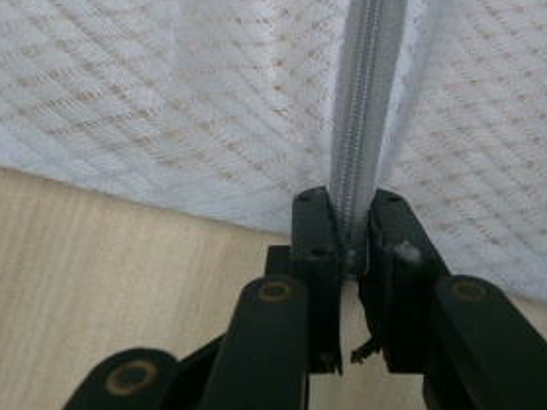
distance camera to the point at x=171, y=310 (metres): 0.114
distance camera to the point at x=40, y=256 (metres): 0.116
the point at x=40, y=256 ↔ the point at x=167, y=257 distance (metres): 0.033
